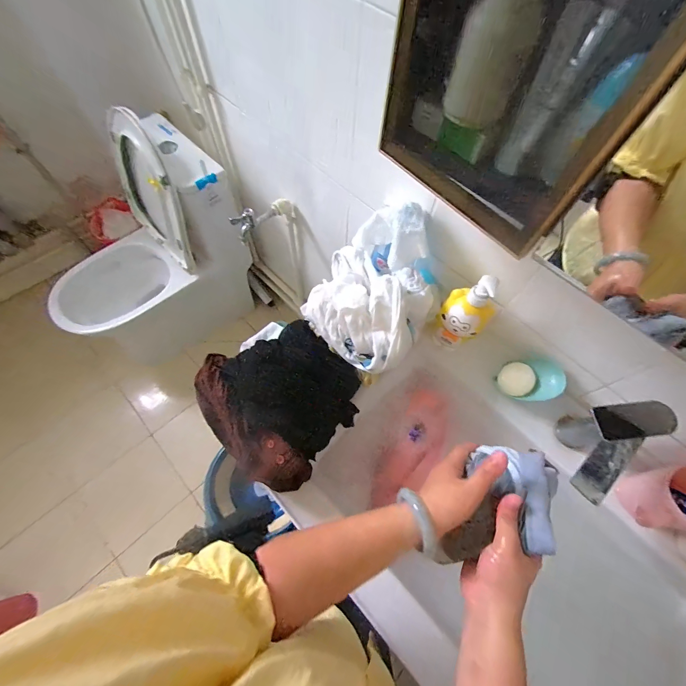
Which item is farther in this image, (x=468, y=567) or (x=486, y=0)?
(x=468, y=567)

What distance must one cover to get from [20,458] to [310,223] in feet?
4.079

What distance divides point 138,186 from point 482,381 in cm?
118.3

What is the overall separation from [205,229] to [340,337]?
2.478ft

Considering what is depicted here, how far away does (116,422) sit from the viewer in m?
1.272

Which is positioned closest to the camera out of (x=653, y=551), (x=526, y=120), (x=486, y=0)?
(x=486, y=0)

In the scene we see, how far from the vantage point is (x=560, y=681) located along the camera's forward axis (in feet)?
1.594

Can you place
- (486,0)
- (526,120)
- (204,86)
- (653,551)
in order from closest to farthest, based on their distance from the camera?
(486,0) → (526,120) → (653,551) → (204,86)

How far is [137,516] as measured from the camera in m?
1.326

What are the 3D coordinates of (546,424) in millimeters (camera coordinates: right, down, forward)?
(375, 151, 590)

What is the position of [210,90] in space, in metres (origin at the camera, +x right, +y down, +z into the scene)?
(-0.351, -0.671, 0.851)

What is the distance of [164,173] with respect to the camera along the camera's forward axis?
864 mm

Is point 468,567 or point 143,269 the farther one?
point 143,269

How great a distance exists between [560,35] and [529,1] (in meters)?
0.039

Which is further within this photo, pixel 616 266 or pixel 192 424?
pixel 192 424

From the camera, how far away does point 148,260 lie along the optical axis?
1285 millimetres

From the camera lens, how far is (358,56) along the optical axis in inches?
19.35

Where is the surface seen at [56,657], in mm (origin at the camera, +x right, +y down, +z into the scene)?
(-150, 164, 167)

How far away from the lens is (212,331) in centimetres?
137.2

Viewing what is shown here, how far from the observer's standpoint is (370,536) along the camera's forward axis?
329 mm

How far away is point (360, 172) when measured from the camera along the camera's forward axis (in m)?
0.640

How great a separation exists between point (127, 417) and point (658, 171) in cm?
171.3

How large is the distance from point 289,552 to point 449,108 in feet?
1.604
